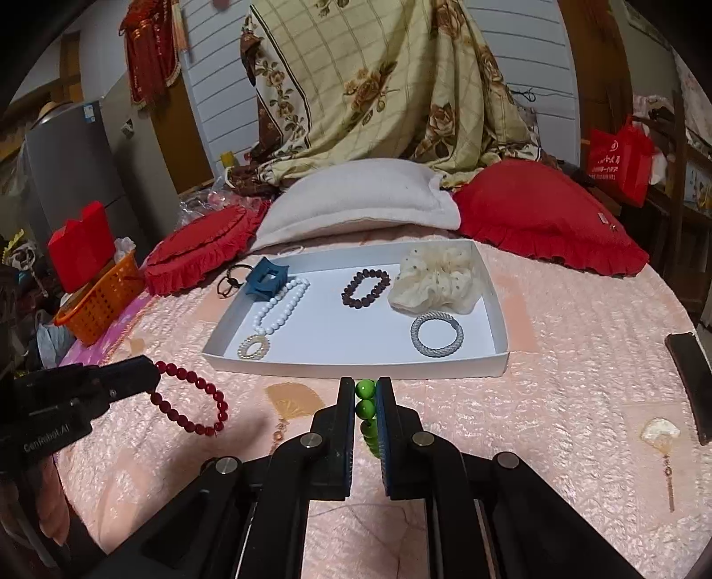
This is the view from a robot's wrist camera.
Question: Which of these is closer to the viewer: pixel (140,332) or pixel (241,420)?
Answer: pixel (241,420)

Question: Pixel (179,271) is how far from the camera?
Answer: It's about 480 millimetres away.

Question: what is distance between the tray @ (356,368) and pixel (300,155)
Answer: ~947 millimetres

